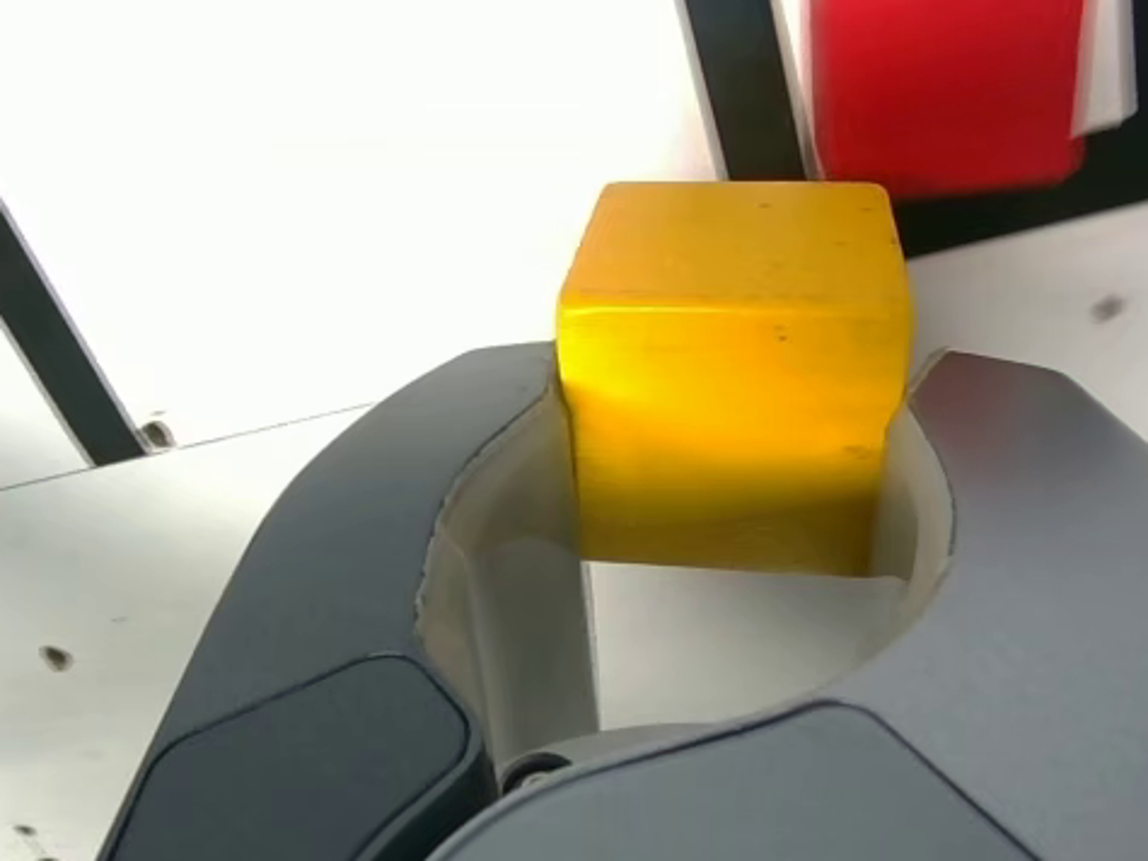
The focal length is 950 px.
Input: Any idea how wide the yellow cube is? I need it in mm.
Output: 39 mm
Input: Give me the depth of the yellow cube. I need it in mm.
Output: 105 mm
